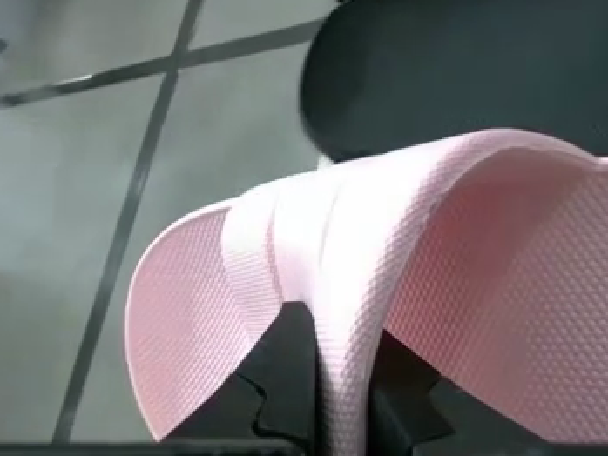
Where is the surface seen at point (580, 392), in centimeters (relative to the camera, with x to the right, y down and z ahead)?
(5.8, 3.5, 12.1)

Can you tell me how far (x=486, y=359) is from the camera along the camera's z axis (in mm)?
125

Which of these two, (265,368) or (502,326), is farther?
(502,326)

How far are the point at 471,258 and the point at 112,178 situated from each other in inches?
75.05

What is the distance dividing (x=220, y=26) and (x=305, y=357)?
6.345 ft

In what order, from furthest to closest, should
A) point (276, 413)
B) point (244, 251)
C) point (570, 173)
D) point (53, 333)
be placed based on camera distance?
1. point (53, 333)
2. point (244, 251)
3. point (570, 173)
4. point (276, 413)

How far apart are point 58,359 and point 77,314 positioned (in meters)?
0.15

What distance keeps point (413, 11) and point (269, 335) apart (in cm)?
16.6

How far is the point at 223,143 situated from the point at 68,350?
0.80m

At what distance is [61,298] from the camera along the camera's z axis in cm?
182.0

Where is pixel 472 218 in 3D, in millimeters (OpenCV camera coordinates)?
(36, -2, 124)

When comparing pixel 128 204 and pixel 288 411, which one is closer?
pixel 288 411

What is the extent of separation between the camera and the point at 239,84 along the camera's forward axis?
1.71 metres

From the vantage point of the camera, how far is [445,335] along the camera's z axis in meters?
0.13

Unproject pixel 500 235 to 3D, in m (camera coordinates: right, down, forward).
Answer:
(0.042, 0.002, 0.123)

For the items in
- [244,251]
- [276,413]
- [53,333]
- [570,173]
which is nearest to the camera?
[276,413]

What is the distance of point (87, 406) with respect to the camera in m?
1.56

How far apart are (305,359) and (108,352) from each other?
1651 millimetres

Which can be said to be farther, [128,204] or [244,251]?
[128,204]

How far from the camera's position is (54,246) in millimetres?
1937

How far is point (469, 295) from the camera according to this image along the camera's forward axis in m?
0.12

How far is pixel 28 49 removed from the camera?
260.8 cm

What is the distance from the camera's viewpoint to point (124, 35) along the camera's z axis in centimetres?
218.0
